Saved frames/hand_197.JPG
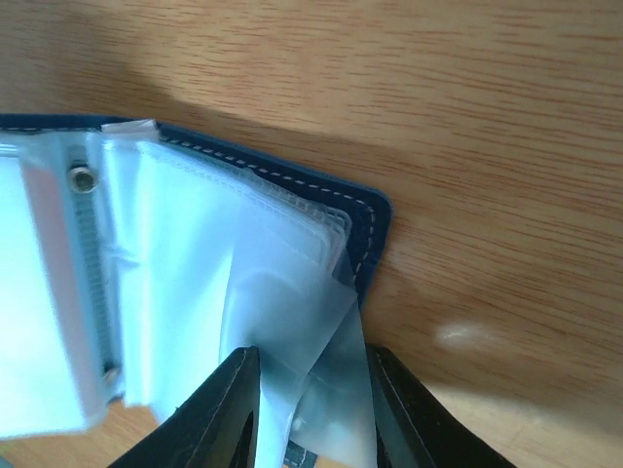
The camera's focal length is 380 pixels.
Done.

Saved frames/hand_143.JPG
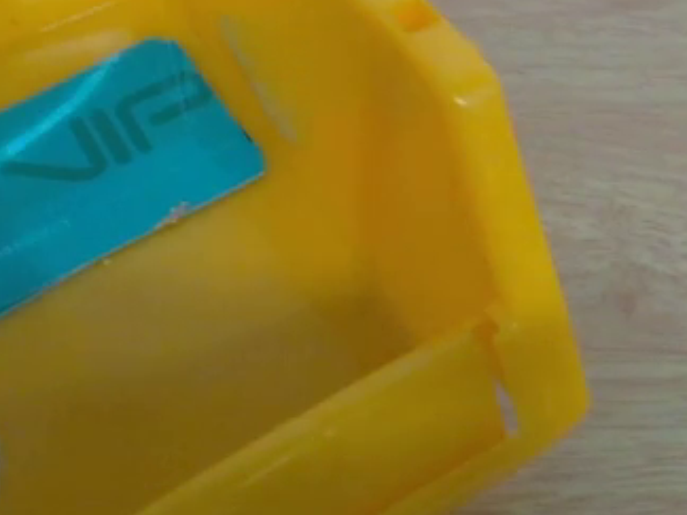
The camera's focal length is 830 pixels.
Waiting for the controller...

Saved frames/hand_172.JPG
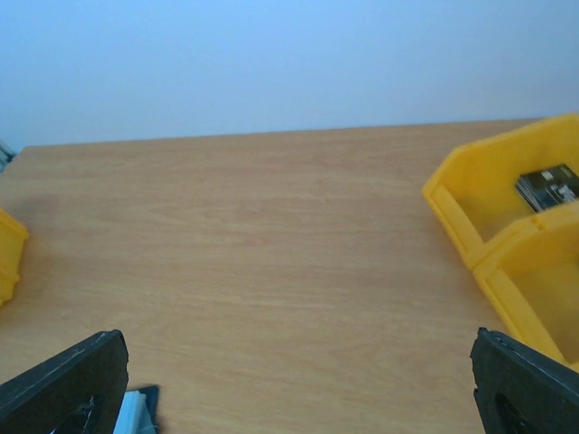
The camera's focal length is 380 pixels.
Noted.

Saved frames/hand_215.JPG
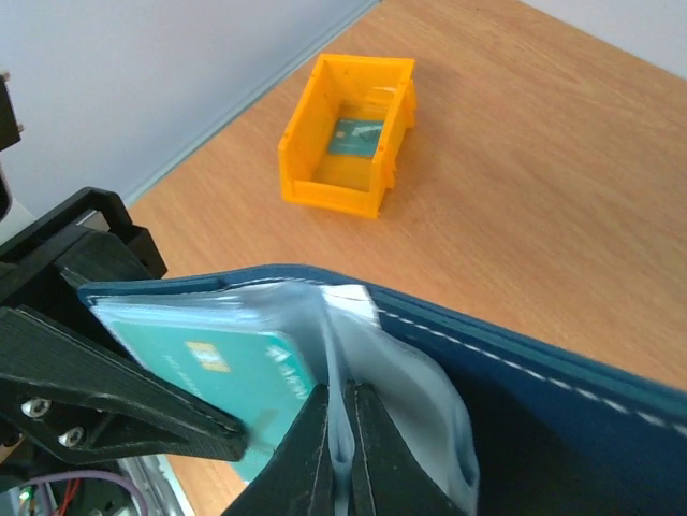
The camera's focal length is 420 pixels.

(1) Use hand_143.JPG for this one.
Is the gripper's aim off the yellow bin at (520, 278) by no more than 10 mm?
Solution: no
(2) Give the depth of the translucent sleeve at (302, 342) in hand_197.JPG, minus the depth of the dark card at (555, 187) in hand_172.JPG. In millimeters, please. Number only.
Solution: -334
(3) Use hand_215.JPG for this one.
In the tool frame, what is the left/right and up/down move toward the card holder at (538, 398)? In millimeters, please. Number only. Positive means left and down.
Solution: (-33, -19)
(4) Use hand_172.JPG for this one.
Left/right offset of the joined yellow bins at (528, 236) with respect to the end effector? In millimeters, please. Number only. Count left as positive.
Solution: -203
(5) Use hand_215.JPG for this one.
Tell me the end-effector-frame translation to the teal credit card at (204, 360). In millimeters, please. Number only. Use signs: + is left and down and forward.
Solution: (34, -4, 10)
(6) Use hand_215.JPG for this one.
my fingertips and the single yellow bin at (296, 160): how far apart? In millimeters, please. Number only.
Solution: 428
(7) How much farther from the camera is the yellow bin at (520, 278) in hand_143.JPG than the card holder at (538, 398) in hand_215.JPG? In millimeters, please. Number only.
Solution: 60
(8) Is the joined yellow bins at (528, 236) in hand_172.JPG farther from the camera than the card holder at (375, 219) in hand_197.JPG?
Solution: yes
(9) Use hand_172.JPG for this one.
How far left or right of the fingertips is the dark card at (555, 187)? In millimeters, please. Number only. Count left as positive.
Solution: -290
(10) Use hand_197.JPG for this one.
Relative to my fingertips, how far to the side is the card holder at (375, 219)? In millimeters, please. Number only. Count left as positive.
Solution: -13
